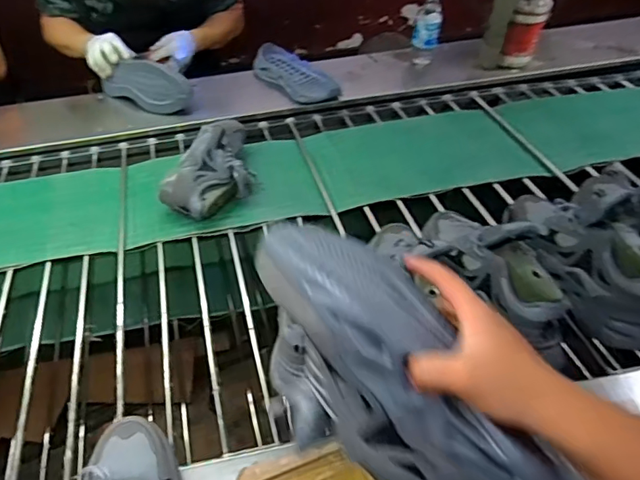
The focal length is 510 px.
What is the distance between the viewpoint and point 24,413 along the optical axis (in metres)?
0.70

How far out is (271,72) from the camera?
1339mm

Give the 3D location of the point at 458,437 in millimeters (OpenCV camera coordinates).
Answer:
(100, 147, 408)

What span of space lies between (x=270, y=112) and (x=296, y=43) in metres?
1.63

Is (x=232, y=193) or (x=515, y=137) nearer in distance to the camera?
(x=232, y=193)

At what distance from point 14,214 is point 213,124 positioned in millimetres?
464

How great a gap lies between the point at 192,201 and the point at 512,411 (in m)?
0.72

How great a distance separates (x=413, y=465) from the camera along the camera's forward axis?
44.6 cm

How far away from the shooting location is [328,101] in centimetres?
133.2

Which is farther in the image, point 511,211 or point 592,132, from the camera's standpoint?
point 592,132

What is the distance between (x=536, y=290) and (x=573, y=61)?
1.02m

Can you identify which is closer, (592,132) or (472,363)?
(472,363)

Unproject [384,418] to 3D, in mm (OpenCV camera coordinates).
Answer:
(50, 144, 432)

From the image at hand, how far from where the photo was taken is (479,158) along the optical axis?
1.25m

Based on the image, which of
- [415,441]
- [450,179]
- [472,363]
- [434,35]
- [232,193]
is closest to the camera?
[472,363]

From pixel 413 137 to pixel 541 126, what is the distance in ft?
1.17

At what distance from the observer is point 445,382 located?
0.38m

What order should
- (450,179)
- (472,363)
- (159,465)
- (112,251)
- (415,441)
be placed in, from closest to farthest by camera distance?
(472,363) < (415,441) < (159,465) < (112,251) < (450,179)

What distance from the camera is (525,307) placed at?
74.6cm

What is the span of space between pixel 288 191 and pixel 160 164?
1.006 feet

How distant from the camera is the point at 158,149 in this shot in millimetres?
1175

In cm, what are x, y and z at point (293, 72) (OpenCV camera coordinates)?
(-7.4, -44.7, 134.4)

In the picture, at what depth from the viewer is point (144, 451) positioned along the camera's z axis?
56.3 cm
